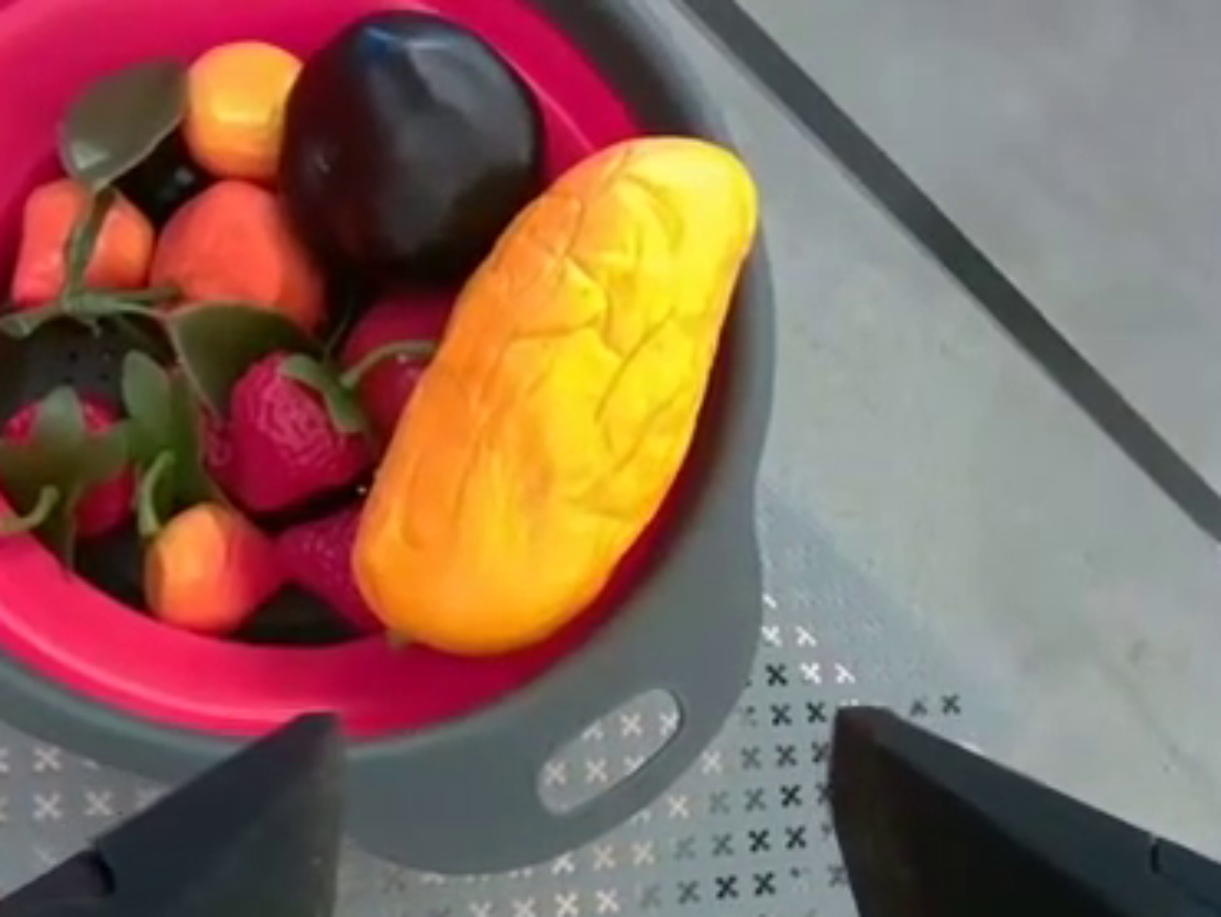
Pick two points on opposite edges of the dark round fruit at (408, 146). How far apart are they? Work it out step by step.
Actual size ≈ 5.5 cm
Edge pixels: (285, 146), (542, 146)
Size in the image = 542 − 285 = 257 px
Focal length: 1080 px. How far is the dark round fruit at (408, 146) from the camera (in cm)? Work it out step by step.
Depth = focal length × actual size ÷ size in the image = 1080 × 5.5 ÷ 257 = 23.1 cm
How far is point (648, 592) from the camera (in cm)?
21.7
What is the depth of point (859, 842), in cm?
10.0
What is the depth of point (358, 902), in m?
0.266
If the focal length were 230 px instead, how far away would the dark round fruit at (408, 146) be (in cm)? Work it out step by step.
Depth = focal length × actual size ÷ size in the image = 230 × 5.5 ÷ 257 = 4.9 cm
